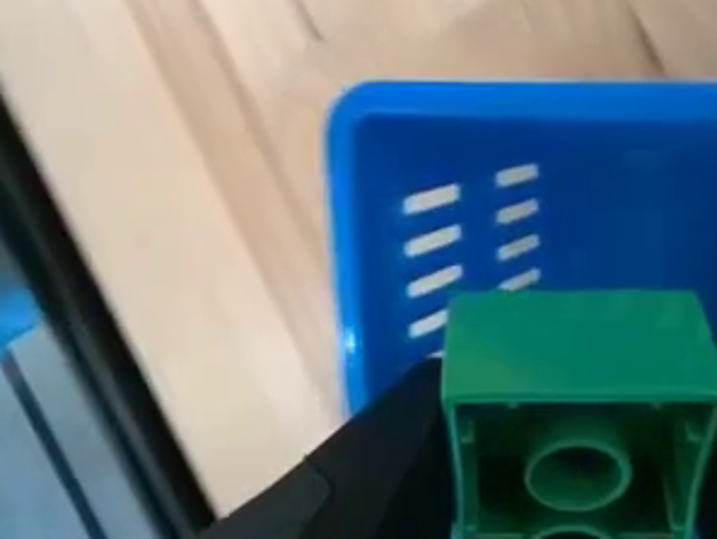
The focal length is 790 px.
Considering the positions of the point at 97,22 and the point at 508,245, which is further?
the point at 97,22

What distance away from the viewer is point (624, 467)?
8.1 centimetres

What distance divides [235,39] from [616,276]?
111 mm

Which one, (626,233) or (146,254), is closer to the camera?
(626,233)

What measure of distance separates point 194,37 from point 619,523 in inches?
6.53

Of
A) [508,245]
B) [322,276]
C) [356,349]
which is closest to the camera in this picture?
[356,349]

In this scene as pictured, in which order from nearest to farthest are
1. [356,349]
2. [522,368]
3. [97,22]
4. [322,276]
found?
[522,368] < [356,349] < [322,276] < [97,22]

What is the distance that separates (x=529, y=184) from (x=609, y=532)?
0.08 m

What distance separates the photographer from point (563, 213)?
15.6cm

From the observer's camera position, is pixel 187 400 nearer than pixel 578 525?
No

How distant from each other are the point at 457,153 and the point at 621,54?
0.153ft

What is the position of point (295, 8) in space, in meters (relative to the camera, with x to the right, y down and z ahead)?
(-0.014, -0.061, 0.186)

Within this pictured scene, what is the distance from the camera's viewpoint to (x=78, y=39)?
9.30 inches

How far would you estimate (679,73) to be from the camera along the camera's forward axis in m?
0.14

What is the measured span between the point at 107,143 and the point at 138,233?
0.089 feet

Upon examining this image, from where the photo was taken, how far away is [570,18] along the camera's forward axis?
14.6 centimetres

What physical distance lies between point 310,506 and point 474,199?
3.01 inches

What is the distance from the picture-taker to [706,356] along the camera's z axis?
77 millimetres

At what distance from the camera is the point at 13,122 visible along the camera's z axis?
0.884ft

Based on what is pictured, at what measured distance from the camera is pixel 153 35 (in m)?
0.22

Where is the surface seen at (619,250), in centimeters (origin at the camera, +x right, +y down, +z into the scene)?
(5.3, -0.4, 15.3)

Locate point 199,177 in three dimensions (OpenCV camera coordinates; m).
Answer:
(-0.042, -0.025, 0.221)

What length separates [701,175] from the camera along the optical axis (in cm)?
13.9
